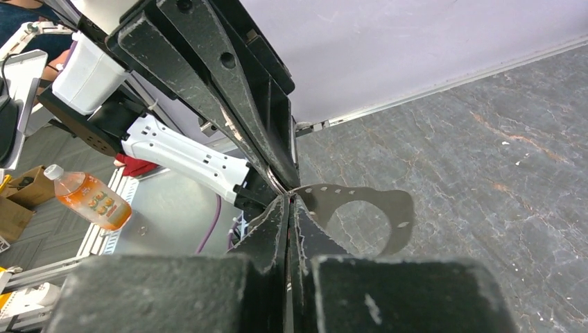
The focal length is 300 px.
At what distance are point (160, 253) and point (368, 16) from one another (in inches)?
26.04

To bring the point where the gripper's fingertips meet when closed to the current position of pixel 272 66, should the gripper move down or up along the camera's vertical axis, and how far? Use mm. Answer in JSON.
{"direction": "up", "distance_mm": 85}

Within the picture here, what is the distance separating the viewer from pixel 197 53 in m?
0.16

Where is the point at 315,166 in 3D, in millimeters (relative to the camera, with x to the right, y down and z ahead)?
(50, -3, 647)

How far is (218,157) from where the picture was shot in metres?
0.48

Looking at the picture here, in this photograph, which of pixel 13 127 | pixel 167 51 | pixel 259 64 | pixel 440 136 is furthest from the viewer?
pixel 440 136

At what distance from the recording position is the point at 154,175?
832 millimetres

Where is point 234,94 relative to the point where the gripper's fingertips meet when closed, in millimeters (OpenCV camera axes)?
(-30, -57, 14)

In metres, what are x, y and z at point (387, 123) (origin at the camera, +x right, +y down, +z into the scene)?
(0.205, -0.095, 0.649)

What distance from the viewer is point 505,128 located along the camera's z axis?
538 millimetres

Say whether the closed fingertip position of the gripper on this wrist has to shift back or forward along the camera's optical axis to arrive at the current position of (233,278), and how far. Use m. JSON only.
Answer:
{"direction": "back", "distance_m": 0.117}

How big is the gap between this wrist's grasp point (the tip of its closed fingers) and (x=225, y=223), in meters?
0.51

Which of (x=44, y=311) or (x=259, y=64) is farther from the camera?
(x=44, y=311)

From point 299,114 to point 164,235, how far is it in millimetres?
437

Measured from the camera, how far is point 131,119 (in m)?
0.46

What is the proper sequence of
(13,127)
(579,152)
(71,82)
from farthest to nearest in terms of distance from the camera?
1. (579,152)
2. (13,127)
3. (71,82)

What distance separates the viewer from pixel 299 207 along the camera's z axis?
124mm

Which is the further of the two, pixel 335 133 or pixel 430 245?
pixel 335 133

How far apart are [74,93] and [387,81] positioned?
24.64 inches

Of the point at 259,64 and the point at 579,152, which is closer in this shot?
the point at 259,64

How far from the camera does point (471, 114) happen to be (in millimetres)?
583

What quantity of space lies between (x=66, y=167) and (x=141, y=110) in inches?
114.17

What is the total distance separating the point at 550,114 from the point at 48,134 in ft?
14.17

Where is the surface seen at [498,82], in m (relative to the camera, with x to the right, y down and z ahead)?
(0.423, -0.173, 0.609)

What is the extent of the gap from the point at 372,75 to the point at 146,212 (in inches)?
25.44

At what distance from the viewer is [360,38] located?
64.4 cm

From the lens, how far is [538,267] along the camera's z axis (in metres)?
0.39
